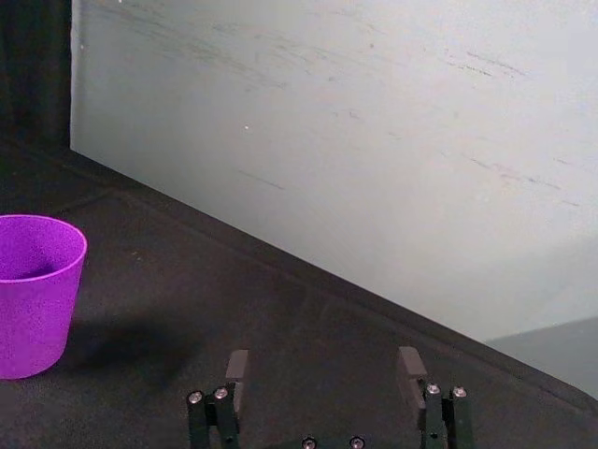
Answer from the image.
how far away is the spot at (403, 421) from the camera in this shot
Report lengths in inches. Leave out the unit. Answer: 11.3
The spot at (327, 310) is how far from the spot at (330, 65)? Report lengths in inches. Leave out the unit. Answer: 17.6
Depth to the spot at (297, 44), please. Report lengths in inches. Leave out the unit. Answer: 25.2
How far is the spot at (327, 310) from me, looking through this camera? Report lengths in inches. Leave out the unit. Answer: 14.6
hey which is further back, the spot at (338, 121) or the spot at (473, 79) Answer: spot at (338, 121)
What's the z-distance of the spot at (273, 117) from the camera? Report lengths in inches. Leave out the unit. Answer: 27.5
